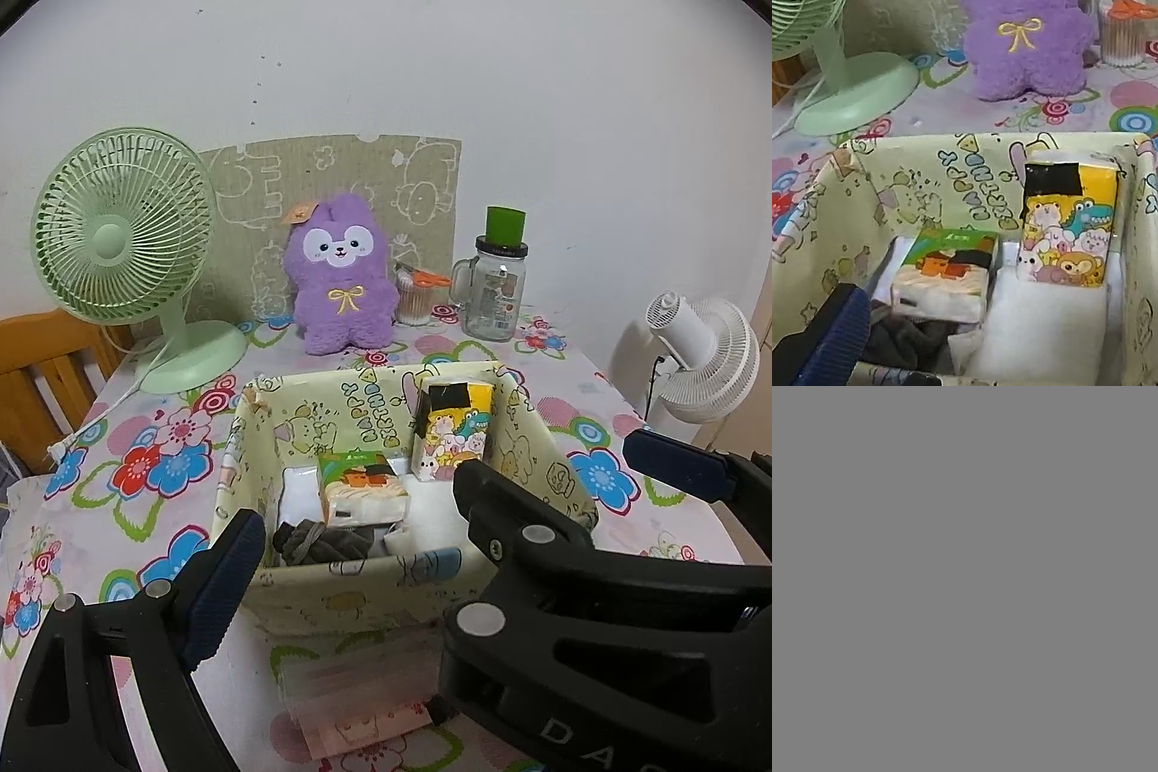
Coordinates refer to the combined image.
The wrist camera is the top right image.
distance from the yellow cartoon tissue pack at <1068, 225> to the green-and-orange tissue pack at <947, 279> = 0.072 metres
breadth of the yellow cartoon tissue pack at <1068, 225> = 0.049 metres
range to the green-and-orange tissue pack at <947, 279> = 0.234 metres
